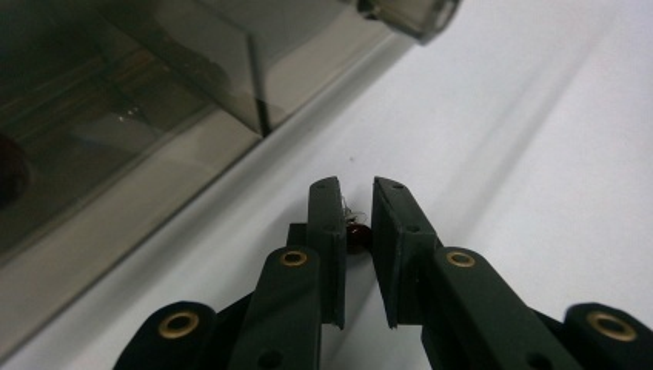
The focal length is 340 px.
Query: What distance is there between the spot at (187, 133) and the spot at (510, 142)?
[A] 5 in
[B] 3 in
Result: A
Query: What distance is there between the spot at (438, 134) and the spot at (110, 205)?
[A] 5 in
[B] 8 in
Result: A
Query: What distance is there between the spot at (133, 309) and the spot at (445, 56)?
[A] 12 in
[B] 7 in
Result: B
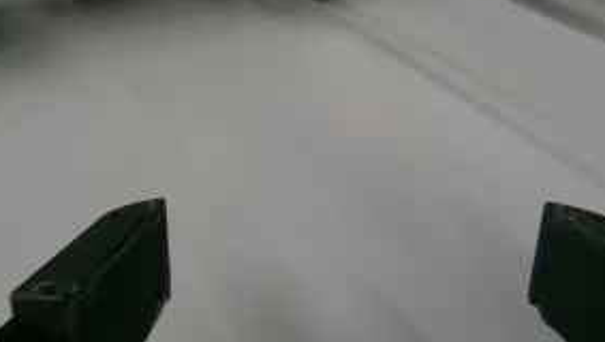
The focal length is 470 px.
Query: What distance is there between the white table at pixel (332, 146) and the spot at (137, 140)?
[A] 3 in
[B] 6 in
[C] 2 in
[D] 1 in
Result: A
Query: What distance is there between the spot at (122, 227) and the spot at (580, 105)?
[A] 17 in
[B] 11 in
[C] 7 in
Result: C
Query: What distance is there between the spot at (63, 270) and the spot at (548, 169)?
[A] 11 in
[B] 6 in
Result: B
